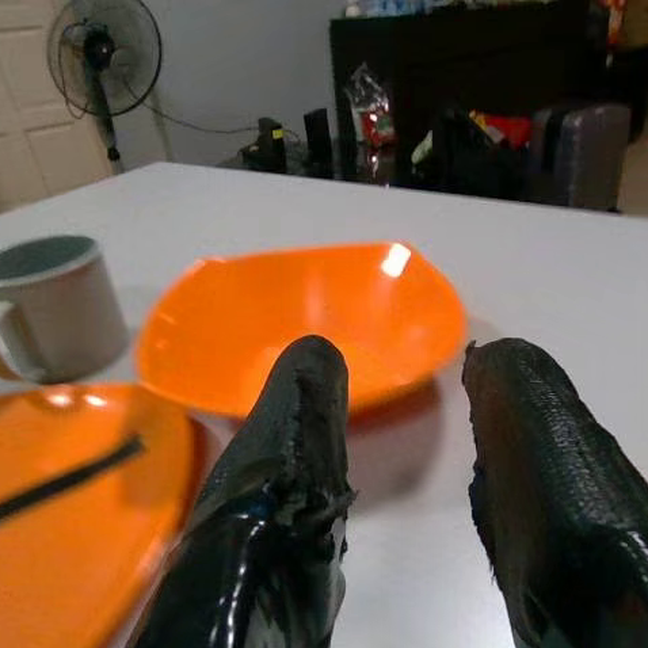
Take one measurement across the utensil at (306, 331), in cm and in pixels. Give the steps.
Real size ≈ 19.1 cm
Opposite edges: (138, 347), (464, 317)
Apparent size = sqrt((464 - 138)^2 + (347 - 317)^2) = 327 px
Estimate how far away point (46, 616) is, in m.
0.231
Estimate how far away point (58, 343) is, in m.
0.366
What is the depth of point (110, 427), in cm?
32.4
